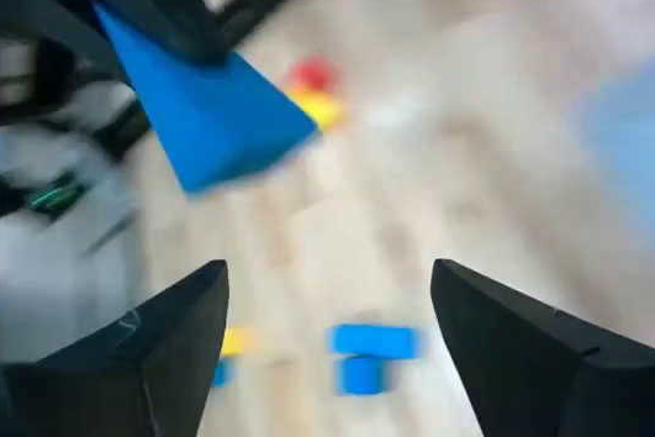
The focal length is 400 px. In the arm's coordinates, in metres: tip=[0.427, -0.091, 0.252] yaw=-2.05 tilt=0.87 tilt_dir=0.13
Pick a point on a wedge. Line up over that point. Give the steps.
Wedge: pixel (211, 110)
Going straight down, the gripper lands at: (500, 323)
Gap right in the image ≈ -0.015 m
Gap up in the image ≈ 0.040 m
Image right, in the arm's axes = (cos(yaw), sin(yaw)) = (cos(-2.05), sin(-2.05)) = (-0.461, -0.887)
Image up, in the arm's axes = (-sin(yaw), cos(yaw)) = (0.887, -0.461)
Move = gap right × image right + gap up × image up = -0.015 × (-0.461, -0.887) + 0.040 × (0.887, -0.461) = (0.042, -0.005) m
New position = tip + move = (0.427, -0.091) + (0.042, -0.005) = (0.469, -0.096) m
Length of the move = √(0.042² + (-0.005)²) = 0.042 m
Already lined up (within 0.02 m)? 0.042 ≥ 0.02, so no
